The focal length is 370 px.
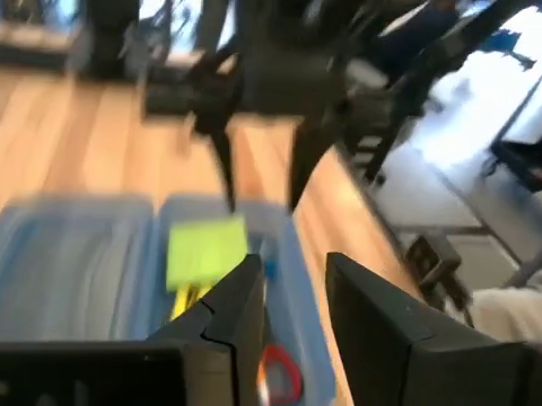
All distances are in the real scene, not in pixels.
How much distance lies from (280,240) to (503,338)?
1.671 ft

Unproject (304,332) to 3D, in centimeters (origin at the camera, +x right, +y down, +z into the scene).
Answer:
(3.0, 11.8, 33.4)

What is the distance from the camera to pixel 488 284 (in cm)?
174.4

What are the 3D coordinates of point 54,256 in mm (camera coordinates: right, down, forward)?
(-202, 50, 332)

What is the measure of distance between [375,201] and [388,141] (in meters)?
0.354

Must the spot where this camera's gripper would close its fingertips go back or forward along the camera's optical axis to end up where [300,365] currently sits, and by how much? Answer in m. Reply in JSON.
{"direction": "forward", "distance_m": 0.197}

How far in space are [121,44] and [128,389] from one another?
656 mm

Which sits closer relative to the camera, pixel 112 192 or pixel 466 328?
pixel 466 328

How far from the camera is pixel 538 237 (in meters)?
2.180

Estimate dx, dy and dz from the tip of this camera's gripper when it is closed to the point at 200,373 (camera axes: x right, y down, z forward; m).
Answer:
(-0.014, -0.001, -0.070)

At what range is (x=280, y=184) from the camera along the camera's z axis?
0.505 meters

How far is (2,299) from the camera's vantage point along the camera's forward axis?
289 millimetres

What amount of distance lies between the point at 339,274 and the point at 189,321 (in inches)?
1.63

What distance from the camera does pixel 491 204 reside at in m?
2.349

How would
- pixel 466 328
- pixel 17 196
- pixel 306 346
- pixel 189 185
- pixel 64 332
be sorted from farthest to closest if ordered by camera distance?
pixel 189 185 → pixel 17 196 → pixel 306 346 → pixel 64 332 → pixel 466 328

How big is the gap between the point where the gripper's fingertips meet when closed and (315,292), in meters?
0.277

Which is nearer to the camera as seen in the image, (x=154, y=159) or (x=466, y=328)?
(x=466, y=328)

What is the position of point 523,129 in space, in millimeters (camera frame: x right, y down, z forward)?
(1905, -558, 2807)

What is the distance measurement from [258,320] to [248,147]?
49.2 cm

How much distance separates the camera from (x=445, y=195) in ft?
7.554

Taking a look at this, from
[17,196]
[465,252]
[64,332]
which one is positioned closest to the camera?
[64,332]

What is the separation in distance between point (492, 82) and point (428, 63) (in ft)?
11.625

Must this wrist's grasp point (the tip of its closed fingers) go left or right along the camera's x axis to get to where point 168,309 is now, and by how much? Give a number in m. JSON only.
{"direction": "left", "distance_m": 0.097}

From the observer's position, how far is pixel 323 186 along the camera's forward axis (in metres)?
0.527

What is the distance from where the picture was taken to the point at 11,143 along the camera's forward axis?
1.431ft

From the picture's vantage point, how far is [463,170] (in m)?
2.625

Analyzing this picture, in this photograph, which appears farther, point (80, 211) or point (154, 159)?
point (154, 159)
